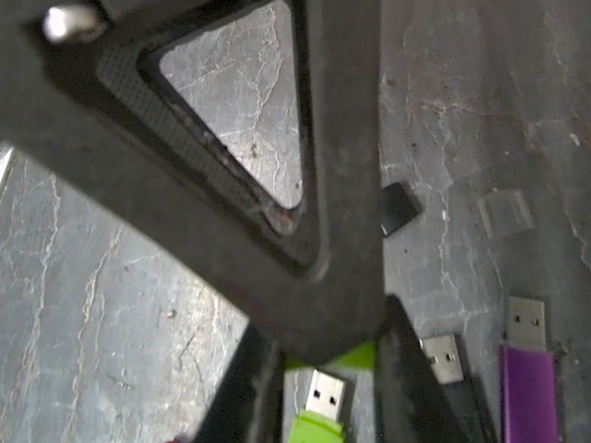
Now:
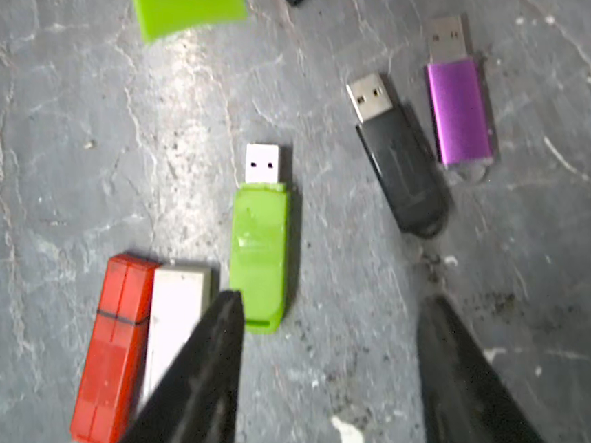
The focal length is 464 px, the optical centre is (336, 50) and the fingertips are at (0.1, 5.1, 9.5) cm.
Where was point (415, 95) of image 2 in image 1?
[486, 370]
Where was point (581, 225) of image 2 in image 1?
out of view
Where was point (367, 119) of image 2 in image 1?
[435, 383]
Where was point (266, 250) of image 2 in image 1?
out of view
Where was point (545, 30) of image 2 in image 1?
out of view
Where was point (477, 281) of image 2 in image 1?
out of view
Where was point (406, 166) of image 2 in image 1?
out of view
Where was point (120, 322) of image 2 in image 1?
out of view
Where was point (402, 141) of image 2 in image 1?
[468, 423]
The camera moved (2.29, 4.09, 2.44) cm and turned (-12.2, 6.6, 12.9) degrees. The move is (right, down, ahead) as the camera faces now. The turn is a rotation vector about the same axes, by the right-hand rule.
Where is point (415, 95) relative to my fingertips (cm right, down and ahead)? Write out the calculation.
Match in image 1: (486, 370)
Lens distortion: small, but non-square pixels can throw off triangulation
Estimated depth ≈ 16.3 cm
Right of the camera = (x - centre x) * depth / focal length = (415 - 336) * 16.3 / 464 = 2.8 cm
Down from the camera = (y - centre y) * depth / focal length = (95 - 50) * 16.3 / 464 = 1.6 cm
Offset = (right, down, depth) - fingertips = (2.8, 1.6, 16.3) - (0.1, 5.1, 9.5) = (2.7, -3.5, 6.8) cm
Is that point where the fingertips would close? no
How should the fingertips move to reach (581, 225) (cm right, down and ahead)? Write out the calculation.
Match in image 1: out of view, so can't triangulate
Estimated depth ≈ 15.1 cm
Right of the camera ≈ 8.0 cm
Down from the camera ≈ 5.3 cm
Offset = (right, down, depth) - fingertips = (8.0, 5.3, 15.1) - (0.1, 5.1, 9.5) = (7.9, 0.2, 5.6) cm
Is that point where the fingertips would close? no
